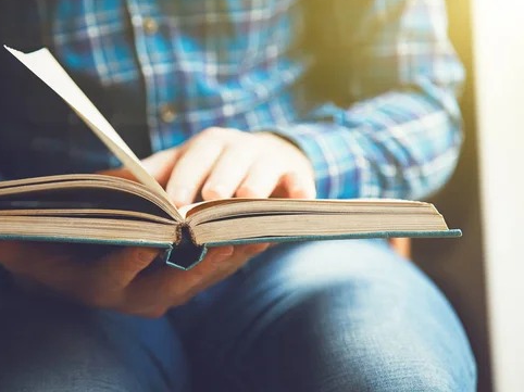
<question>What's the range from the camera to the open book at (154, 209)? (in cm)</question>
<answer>Measured from the camera, the open book at (154, 209) is 47.6 centimeters away.</answer>
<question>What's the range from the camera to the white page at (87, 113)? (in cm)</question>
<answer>Measured from the camera, the white page at (87, 113) is 47.3 centimeters away.</answer>
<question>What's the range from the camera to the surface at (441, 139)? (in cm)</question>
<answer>Measured from the camera, the surface at (441, 139) is 69.3 centimeters away.</answer>
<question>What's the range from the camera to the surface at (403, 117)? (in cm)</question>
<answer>Measured from the camera, the surface at (403, 117) is 67.8 centimeters away.</answer>
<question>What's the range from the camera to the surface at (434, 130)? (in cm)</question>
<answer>Measured from the camera, the surface at (434, 130) is 68.6 centimeters away.</answer>
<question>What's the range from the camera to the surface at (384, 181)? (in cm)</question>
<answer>Measured from the camera, the surface at (384, 181) is 66.9 centimeters away.</answer>
